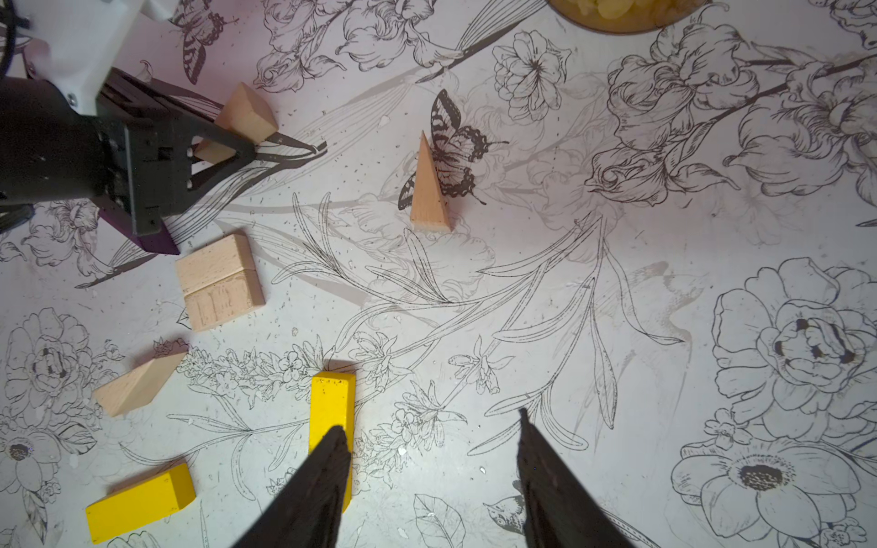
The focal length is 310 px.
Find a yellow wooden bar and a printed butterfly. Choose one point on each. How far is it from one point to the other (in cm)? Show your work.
Yellow wooden bar: at (156, 497), depth ≈ 24.9 cm
Printed butterfly: at (461, 145), depth ≈ 23.6 cm
Offset across the image ≈ 35.9 cm
Depth offset = 24.9 - 23.6 = 1.3 cm
Total distance = √(offset across the image² + depth offset²) = √(35.9² + 1.3²) = 35.9 cm
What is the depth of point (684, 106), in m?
0.211
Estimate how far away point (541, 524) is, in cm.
7.9
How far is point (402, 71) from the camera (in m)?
0.246
